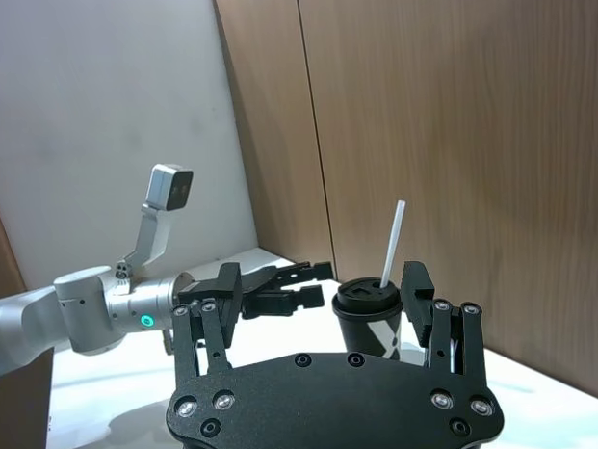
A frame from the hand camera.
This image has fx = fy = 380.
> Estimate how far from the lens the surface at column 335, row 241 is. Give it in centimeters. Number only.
72.9
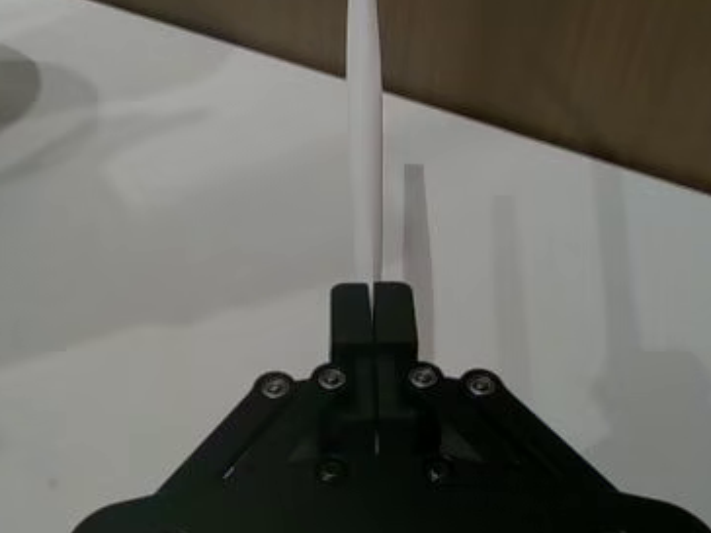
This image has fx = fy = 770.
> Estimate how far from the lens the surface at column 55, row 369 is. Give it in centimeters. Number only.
24.6
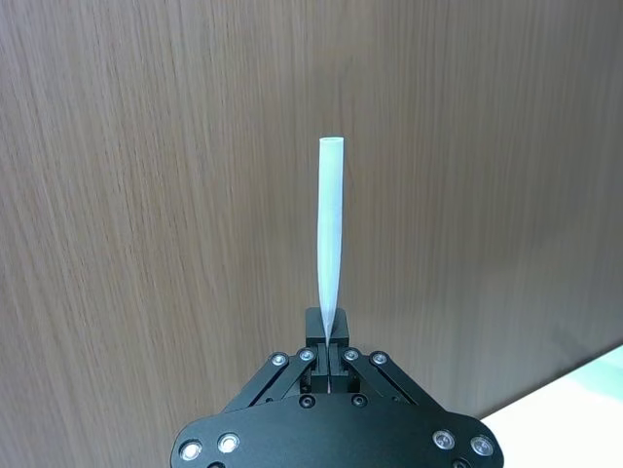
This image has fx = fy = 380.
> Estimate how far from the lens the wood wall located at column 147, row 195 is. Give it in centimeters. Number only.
23.3
